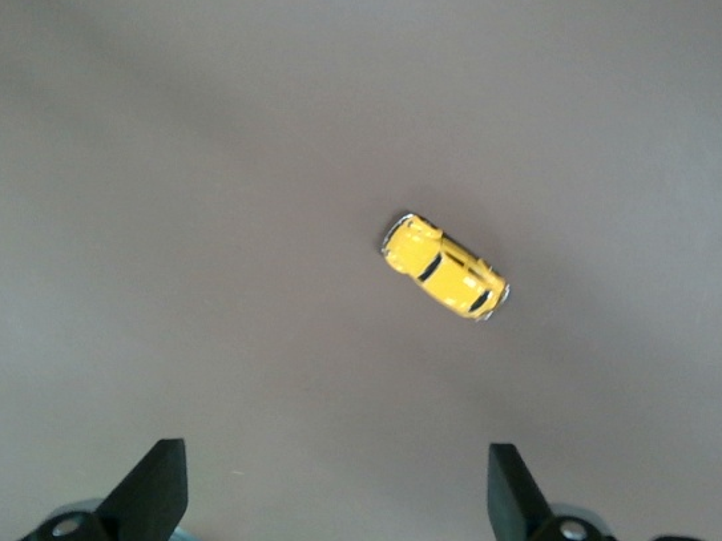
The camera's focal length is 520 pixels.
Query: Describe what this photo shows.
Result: A yellow toy car sits on a plain grey surface, seen from above. The dark fingers of a gripper reach in from the bottom corners of the view, and nothing is held between them.
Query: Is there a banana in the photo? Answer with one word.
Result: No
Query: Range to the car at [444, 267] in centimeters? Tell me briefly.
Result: It's about 40.5 cm away.
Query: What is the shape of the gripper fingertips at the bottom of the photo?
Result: They are wedge-shaped, each with a slanted outer edge.
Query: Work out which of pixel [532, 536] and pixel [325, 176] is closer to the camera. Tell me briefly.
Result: Pixel [532, 536] is nearer.
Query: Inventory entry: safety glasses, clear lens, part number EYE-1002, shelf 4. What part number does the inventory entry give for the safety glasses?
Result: The part number for the safety glasses is EYE-1002.
